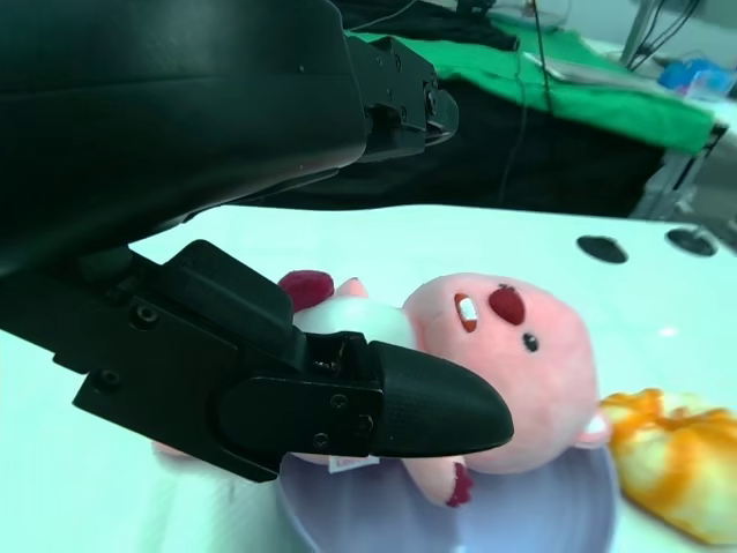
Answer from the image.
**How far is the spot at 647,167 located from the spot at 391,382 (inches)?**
35.5 in.

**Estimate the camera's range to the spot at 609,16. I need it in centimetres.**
169.8 cm.

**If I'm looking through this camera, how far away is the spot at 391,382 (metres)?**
0.103 m.

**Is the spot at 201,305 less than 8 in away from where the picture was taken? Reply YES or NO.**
YES.

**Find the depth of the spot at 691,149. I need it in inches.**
30.8 in.

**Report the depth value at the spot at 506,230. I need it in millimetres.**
540 mm.

